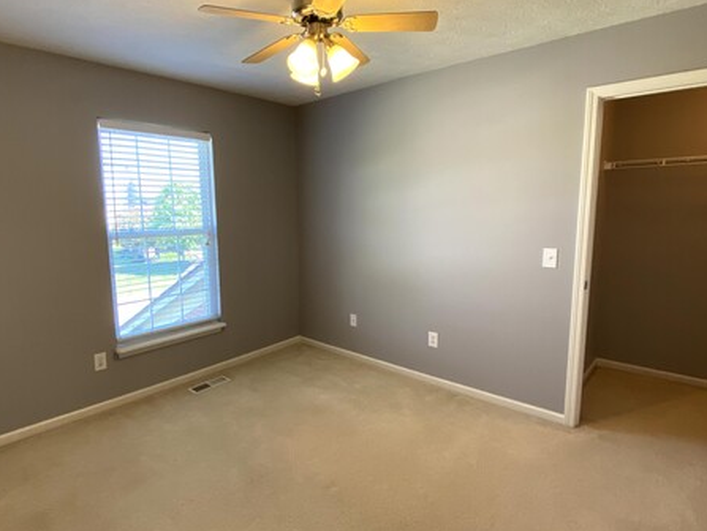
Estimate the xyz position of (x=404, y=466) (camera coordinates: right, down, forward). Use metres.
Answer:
(0.26, 1.09, 2.37)

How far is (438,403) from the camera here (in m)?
3.12

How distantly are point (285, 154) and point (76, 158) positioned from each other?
1.83 meters

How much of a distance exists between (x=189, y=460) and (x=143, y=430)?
20.0 inches

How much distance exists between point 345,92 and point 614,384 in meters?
3.17

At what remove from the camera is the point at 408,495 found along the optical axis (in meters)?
2.15

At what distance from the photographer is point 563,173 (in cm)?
273

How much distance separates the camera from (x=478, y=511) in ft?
6.75

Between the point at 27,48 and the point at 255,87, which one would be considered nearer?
the point at 27,48

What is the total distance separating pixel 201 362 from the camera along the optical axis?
3.50 m

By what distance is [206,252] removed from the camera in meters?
3.50

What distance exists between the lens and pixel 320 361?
3906mm

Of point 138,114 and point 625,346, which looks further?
point 625,346

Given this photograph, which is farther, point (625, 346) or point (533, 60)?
point (625, 346)

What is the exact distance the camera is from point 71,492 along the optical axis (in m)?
2.06

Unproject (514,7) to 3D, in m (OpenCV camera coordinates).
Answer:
(0.78, -1.26, 2.19)

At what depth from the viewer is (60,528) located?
183 cm

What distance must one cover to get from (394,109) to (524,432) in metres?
2.44

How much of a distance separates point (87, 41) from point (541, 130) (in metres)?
2.74

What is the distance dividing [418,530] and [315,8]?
2.21m

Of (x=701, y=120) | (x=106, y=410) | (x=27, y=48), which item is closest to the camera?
(x=27, y=48)

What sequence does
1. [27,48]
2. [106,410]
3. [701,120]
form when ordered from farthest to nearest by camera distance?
1. [701,120]
2. [106,410]
3. [27,48]

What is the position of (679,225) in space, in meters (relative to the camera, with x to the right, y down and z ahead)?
(2.49, -0.31, 3.55)
